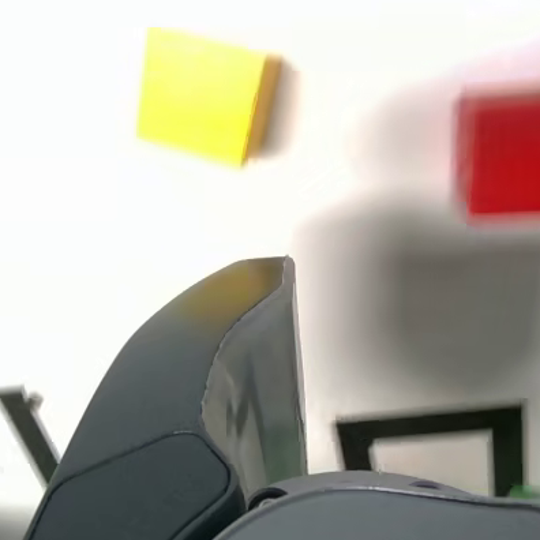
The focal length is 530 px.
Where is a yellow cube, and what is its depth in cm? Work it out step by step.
Location: (206, 96)
Edges: (190, 153), (218, 41)
Size in pixels = √((218 − 190)² + (153 − 41)²) = 115 px
Physical size ≈ 3.8 cm
Depth = focal length × physical size / size in pixels = 530 × 3.8 / 115 = 17.5 cm
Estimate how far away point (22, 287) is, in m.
0.272
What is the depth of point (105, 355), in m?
0.285
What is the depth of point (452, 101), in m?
0.208
